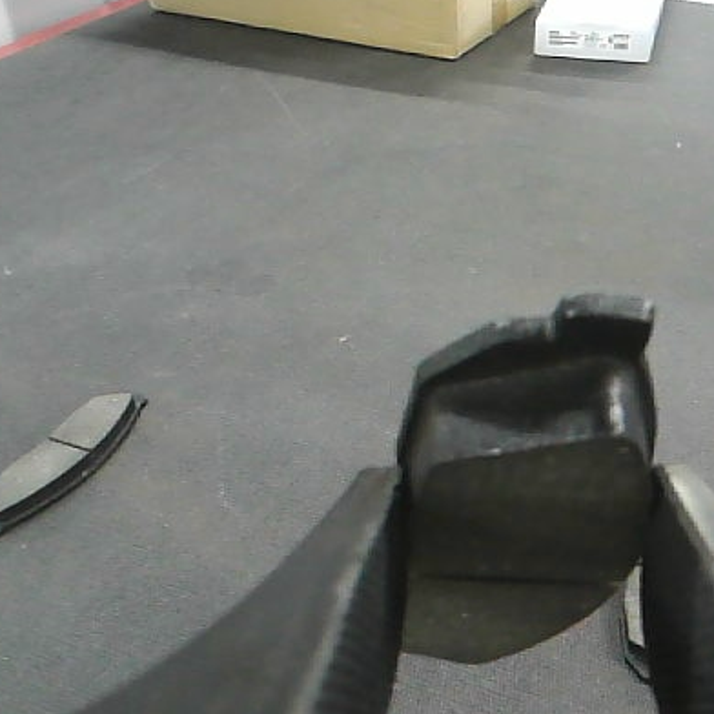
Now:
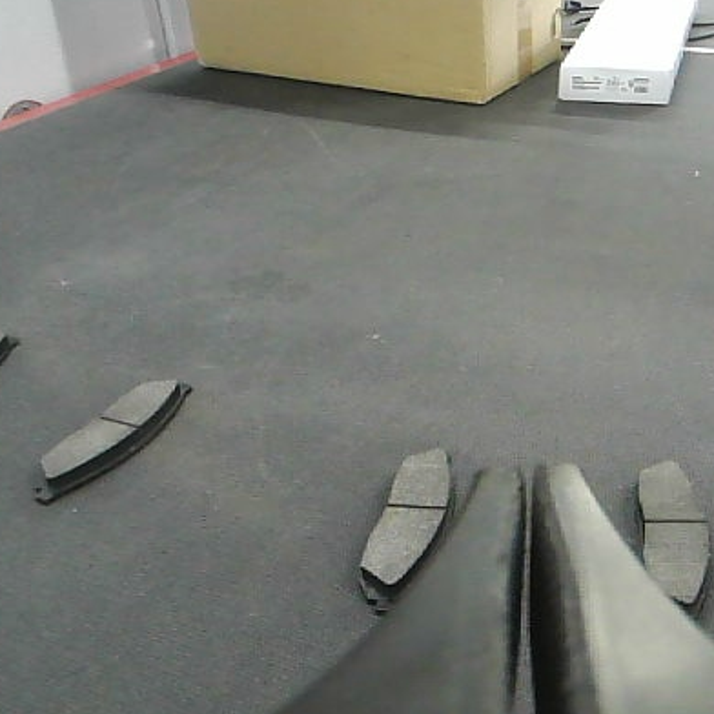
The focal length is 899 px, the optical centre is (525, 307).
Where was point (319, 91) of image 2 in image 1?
[280, 41]
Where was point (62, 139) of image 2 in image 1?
[5, 95]
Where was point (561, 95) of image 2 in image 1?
[537, 51]
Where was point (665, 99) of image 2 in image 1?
[646, 56]
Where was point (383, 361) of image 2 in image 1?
[351, 368]
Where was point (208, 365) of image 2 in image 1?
[164, 372]
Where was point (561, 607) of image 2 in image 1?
on the gripper
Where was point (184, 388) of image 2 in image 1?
[139, 402]
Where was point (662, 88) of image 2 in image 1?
[642, 45]
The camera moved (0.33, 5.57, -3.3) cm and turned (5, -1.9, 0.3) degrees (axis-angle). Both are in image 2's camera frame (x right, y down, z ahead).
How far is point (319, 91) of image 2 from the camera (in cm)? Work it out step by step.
In image 1: (280, 41)
Lens distortion: small
Without the rotation = (280, 41) rotated by (-5, 1.9, -0.3) degrees = (315, 127)
Parallax in y = 127 − 91 = 36 px
Pixels from centre = 127 − 307 = -180 px
Depth = (focal length × move down − pixels from centre × move ahead) / parallax = (899 × 5.57 − (-180) × (-3.3)) / 36 = (5007.43 − 594) / 36 = 4413.43 / 36 = 122.6 cm
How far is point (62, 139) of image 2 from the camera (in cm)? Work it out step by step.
In image 1: (5, 95)
Lens distortion: small
Without the rotation = (5, 95) rotated by (-5, 1.9, -0.3) degrees = (51, 182)
Parallax in y = 182 − 139 = 43 px
Pixels from centre = 182 − 307 = -125 px
Depth = (focal length × move down − pixels from centre × move ahead) / parallax = (899 × 5.57 − (-125) × (-3.3)) / 43 = (5007.43 − 412.5) / 43 = 4594.93 / 43 = 106.9 cm
